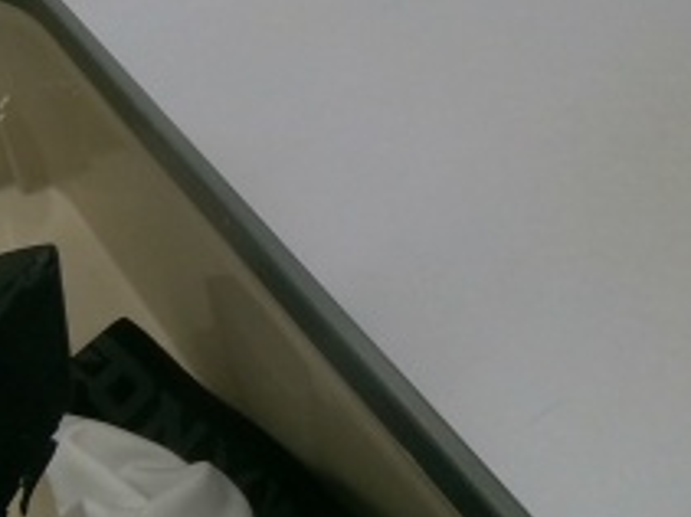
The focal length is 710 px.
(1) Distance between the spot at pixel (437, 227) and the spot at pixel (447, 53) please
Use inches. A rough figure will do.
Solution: About 4 inches.
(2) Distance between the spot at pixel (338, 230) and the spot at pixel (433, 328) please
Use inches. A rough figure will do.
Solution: About 2 inches.
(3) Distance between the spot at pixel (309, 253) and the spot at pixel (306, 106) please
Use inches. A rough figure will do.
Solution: About 3 inches.
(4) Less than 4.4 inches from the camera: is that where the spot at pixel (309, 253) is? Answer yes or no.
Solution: No.
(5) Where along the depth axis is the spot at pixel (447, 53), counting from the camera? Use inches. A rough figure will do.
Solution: The depth is 13 inches.
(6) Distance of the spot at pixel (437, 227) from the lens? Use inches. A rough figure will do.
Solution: It's about 11 inches away.
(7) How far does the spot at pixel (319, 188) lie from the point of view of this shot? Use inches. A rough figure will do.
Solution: Looks like 11 inches.
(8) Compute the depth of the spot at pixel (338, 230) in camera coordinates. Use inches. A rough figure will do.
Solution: About 10 inches from the camera.
